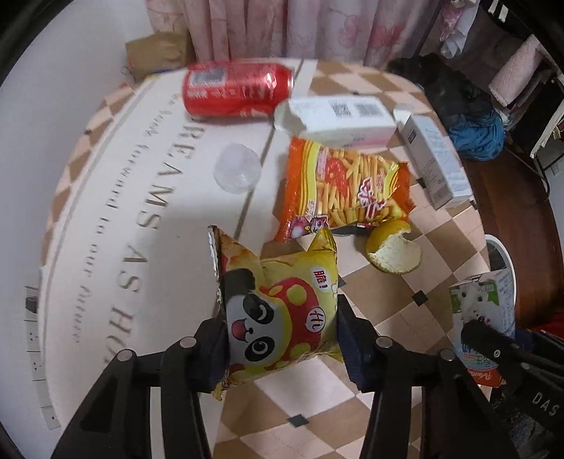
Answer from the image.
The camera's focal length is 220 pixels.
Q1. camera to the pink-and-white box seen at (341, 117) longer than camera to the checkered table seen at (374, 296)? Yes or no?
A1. Yes

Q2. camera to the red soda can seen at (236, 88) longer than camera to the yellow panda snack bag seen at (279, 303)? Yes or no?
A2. Yes

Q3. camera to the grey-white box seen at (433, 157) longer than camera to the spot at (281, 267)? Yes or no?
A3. Yes

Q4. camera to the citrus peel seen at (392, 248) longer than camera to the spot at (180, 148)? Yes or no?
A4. No

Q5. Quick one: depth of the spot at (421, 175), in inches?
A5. About 8.1 in

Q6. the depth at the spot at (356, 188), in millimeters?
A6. About 165 mm

